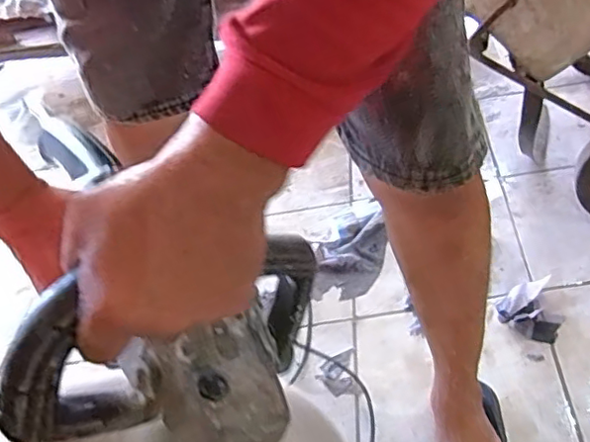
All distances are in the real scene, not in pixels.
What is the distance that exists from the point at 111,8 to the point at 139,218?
39.1 centimetres

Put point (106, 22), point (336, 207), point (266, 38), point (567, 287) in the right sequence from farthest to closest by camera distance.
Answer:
point (336, 207)
point (567, 287)
point (106, 22)
point (266, 38)

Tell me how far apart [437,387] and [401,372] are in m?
0.178

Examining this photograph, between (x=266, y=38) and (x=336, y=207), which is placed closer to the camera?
(x=266, y=38)

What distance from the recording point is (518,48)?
2.871 ft

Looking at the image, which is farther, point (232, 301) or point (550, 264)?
point (550, 264)

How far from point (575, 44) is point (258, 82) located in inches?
28.32

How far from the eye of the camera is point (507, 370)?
794 millimetres

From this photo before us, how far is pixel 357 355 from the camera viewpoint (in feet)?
2.956

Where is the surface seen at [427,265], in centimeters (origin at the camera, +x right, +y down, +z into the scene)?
(12.6, 4.2, 54.2)

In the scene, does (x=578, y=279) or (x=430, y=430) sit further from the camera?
(x=578, y=279)

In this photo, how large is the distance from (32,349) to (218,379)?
0.109 m

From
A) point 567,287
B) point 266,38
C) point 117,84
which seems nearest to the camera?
point 266,38

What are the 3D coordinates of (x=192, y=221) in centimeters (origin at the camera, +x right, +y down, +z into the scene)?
(-4.9, 0.1, 31.9)

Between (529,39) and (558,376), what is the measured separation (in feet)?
1.672

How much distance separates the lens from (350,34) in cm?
30.8

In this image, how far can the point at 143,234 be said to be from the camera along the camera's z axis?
0.319 meters

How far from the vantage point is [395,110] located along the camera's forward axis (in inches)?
16.77

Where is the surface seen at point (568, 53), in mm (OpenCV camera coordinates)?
(420, -260, 854)

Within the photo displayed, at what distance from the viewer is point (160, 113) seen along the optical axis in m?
0.750

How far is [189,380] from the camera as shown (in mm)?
397

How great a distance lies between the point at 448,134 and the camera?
433mm

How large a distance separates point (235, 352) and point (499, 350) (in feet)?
1.749
